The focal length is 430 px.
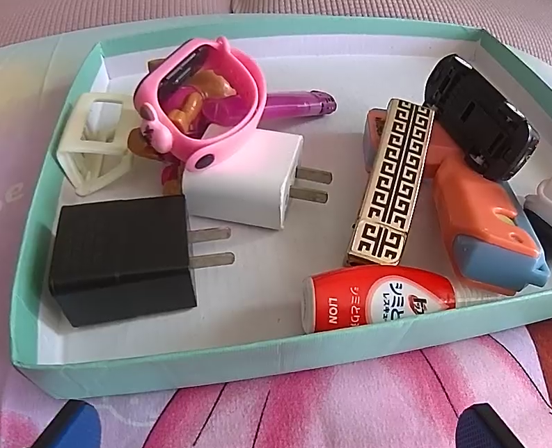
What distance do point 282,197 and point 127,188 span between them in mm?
82

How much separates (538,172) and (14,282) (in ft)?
0.867

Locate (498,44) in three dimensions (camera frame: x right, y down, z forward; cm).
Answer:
(16.9, -14.3, 27.8)

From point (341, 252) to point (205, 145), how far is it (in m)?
0.069

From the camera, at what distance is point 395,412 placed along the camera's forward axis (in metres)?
0.131

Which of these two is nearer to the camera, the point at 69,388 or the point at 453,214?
the point at 69,388

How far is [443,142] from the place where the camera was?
192 mm

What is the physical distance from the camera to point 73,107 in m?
0.212

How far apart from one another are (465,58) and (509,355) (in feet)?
0.834

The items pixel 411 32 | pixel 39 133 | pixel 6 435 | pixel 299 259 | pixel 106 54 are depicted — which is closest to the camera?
pixel 6 435

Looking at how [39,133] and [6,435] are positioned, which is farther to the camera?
[39,133]

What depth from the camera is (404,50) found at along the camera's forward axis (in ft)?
0.977

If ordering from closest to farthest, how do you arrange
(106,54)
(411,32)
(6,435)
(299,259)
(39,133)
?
(6,435) < (299,259) < (39,133) < (106,54) < (411,32)

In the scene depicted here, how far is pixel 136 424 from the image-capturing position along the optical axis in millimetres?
128

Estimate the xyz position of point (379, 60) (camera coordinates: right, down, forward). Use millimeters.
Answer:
(75, -121, 292)

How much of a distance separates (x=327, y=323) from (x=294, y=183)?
8.0 cm

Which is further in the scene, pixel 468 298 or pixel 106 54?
pixel 106 54

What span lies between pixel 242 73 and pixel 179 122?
0.036m

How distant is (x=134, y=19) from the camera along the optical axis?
415mm

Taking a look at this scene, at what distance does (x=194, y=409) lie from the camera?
133 mm

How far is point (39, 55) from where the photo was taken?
32.0 cm

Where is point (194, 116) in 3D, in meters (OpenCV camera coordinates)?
(-0.035, -0.048, 0.182)

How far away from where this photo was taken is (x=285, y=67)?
0.914 ft
